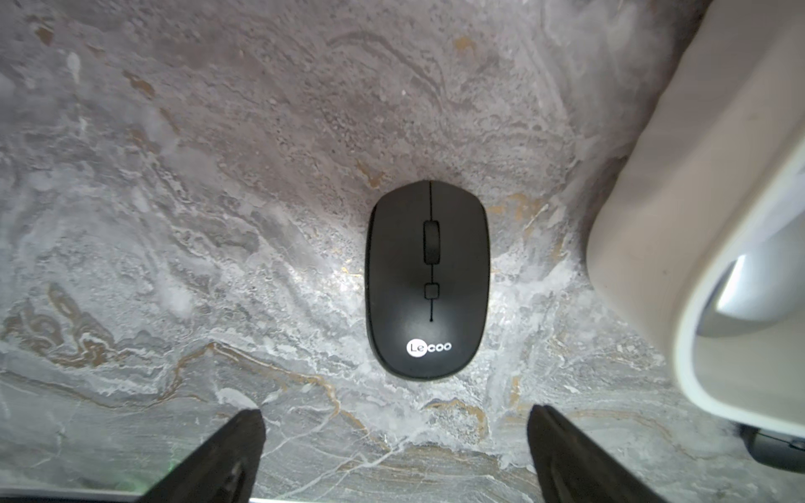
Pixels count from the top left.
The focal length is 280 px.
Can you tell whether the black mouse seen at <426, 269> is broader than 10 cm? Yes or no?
No.
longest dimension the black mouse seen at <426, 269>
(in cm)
~8.6 cm.
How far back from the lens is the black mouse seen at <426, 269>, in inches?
~4.8 in.
